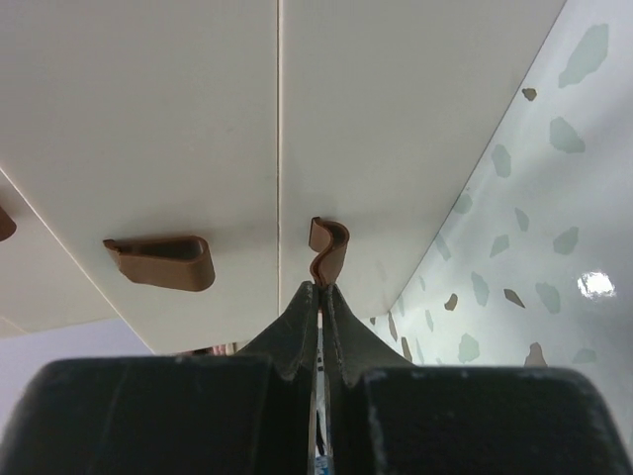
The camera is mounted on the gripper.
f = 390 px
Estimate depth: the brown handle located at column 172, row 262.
Estimated at 13.4 cm.
